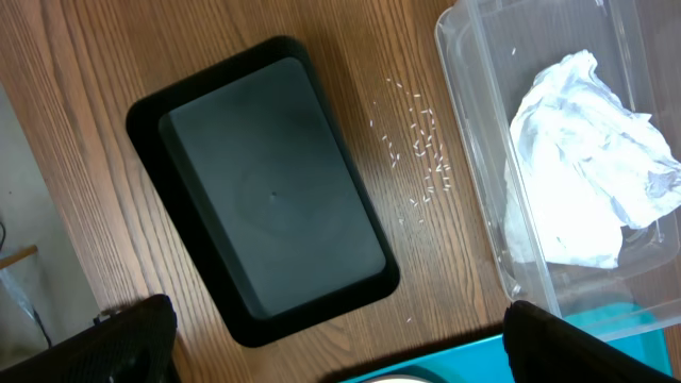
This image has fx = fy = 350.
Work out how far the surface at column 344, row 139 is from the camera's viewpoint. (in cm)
36.2 cm.
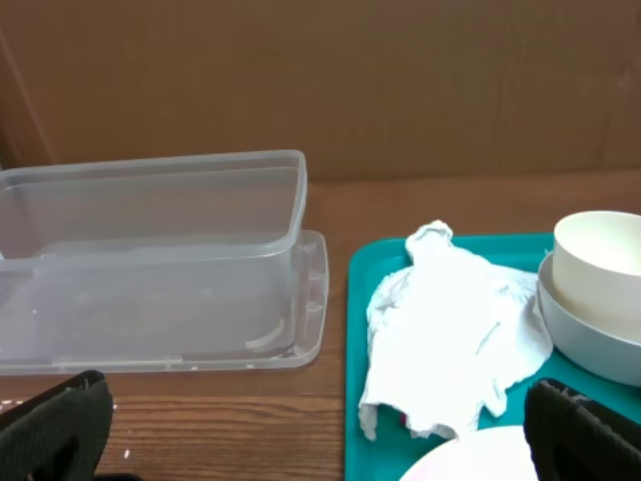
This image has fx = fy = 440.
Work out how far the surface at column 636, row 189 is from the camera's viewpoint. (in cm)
52.4 cm.
